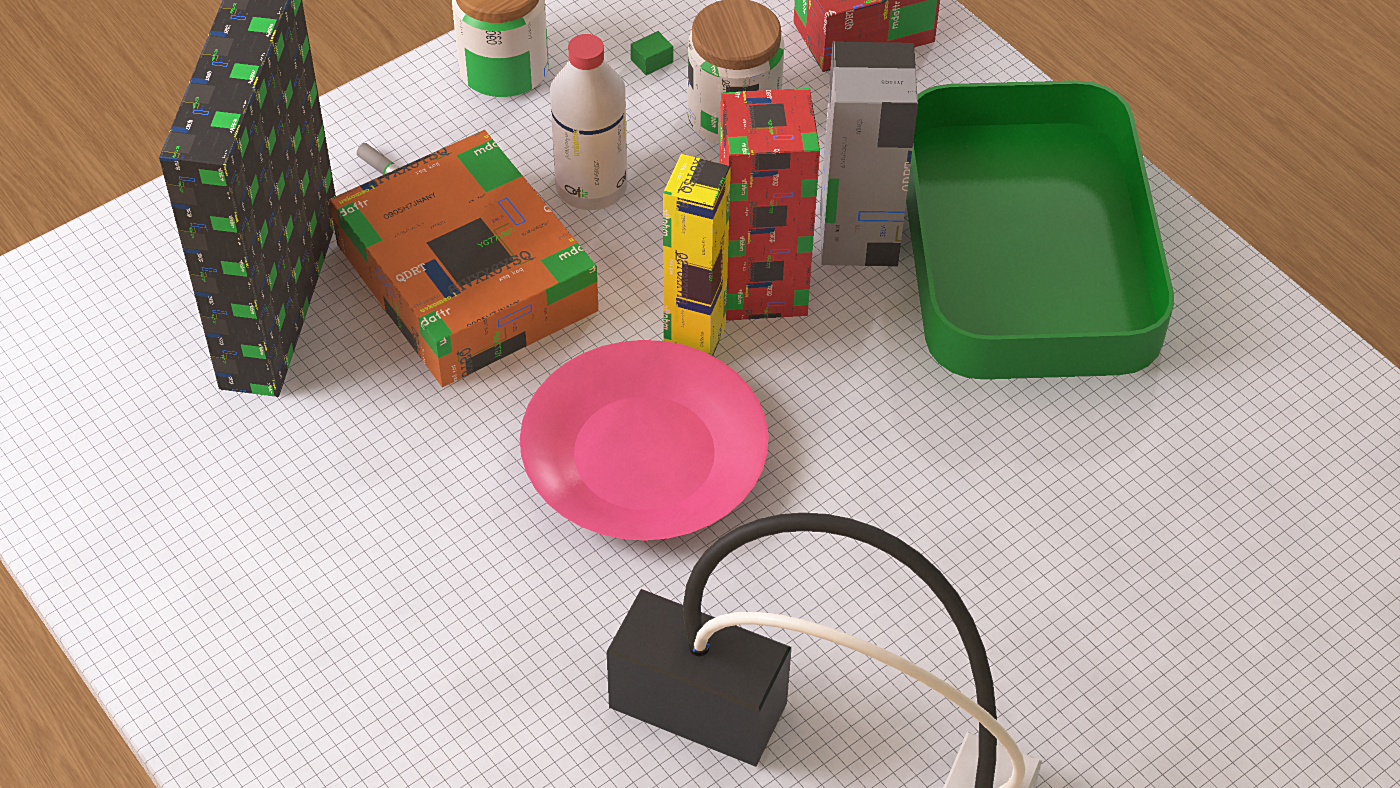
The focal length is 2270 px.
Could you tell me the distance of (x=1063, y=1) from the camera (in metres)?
3.311

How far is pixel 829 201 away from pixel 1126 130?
1.005ft

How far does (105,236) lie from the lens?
1996mm

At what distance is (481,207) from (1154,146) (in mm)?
1459

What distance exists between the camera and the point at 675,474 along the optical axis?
184.1 cm

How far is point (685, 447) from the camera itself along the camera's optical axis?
6.095 feet

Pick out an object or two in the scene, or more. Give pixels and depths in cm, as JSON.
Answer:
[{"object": "bottle", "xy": [589, 127], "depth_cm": 193.7}]

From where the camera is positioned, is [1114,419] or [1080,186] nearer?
[1114,419]

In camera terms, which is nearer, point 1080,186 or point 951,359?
point 951,359

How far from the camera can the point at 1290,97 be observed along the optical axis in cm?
319.7

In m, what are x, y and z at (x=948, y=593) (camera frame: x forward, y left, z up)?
(1.586, -0.173, -0.139)

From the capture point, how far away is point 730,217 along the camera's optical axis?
183.9cm

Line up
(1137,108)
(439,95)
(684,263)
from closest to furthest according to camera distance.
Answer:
(684,263)
(439,95)
(1137,108)

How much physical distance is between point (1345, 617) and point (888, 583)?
356mm

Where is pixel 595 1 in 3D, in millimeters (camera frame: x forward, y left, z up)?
(2184, 100, 377)

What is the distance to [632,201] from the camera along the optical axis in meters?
2.027

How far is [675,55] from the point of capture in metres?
2.140

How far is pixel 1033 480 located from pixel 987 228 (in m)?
0.271
